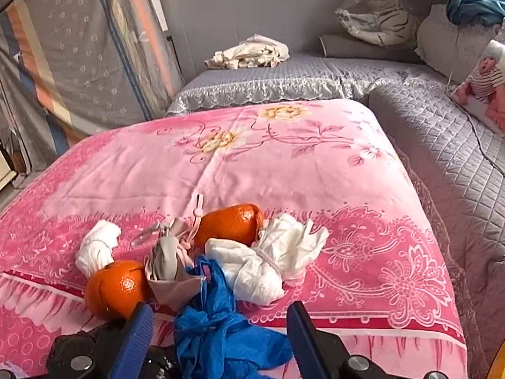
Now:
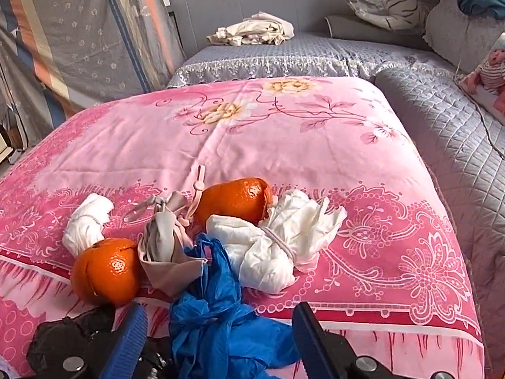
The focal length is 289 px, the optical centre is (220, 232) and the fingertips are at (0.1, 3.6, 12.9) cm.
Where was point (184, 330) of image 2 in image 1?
[187, 337]
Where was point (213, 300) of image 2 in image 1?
[211, 312]
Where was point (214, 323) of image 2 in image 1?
[213, 331]
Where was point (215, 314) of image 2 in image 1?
[213, 322]
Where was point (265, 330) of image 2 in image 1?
[257, 337]
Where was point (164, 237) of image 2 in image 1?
[168, 258]
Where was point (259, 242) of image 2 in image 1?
[251, 261]
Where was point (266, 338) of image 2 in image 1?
[258, 344]
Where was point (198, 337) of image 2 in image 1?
[199, 342]
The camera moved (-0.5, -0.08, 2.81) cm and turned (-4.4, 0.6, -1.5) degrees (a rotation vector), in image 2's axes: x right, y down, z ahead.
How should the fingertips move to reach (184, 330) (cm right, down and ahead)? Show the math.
Same point in image 1: (187, 337)
Lens distortion: too large to triangulate
Depth ~ 15.0 cm
Right of the camera ~ -2.0 cm
Down from the camera ~ 5.3 cm
Offset = (right, down, depth) - fingertips = (-2.0, 5.3, 15.0) - (0.1, 3.6, 12.9) = (-2.1, 1.7, 2.1) cm
Would closing now pinch that exact spot? no
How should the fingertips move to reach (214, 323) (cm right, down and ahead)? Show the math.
Same point in image 1: (213, 331)
Lens distortion: small
Corrected for the turn = (213, 331) rotated by (4.4, -0.6, 1.5) degrees = (208, 307)
Disparity in y = 307 - 323 = -16 px
Pixels from centre = 307 - 232 = 75 px
Depth = (focal length * move down - pixels from centre * move ahead) / disparity = (289 * (-0.08) - 75 * 2.81) / (-16) = (-23.12 - 210.75) / (-16) = -233.87 / (-16) = 14.6 cm
Right of the camera ~ -0.3 cm
Down from the camera ~ 4.8 cm
Offset = (right, down, depth) - fingertips = (-0.3, 4.8, 14.6) - (0.1, 3.6, 12.9) = (-0.4, 1.2, 1.7) cm
Would closing now pinch that exact spot? maybe
